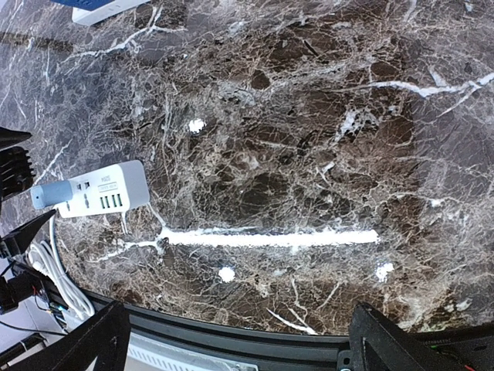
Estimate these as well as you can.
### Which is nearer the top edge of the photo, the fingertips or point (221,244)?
Point (221,244) is nearer the top of the photo than the fingertips.

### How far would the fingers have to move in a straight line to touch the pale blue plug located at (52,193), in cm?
The fingertips are 27.9 centimeters from the pale blue plug located at (52,193).

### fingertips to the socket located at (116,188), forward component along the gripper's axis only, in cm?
Approximately 16.0 centimeters.

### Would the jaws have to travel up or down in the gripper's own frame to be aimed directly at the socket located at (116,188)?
In gripper coordinates, pointing straight at the socket located at (116,188) requires the gripper to move down.

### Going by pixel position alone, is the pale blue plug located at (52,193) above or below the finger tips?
The pale blue plug located at (52,193) appears above the finger tips in the image.

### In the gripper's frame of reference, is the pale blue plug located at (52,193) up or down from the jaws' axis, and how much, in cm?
The gripper's vertical error to the pale blue plug located at (52,193), expressed in its own frame, is 3.2 centimeters down.

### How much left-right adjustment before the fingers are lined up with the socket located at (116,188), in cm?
My estimate is 12.6 centimeters left.

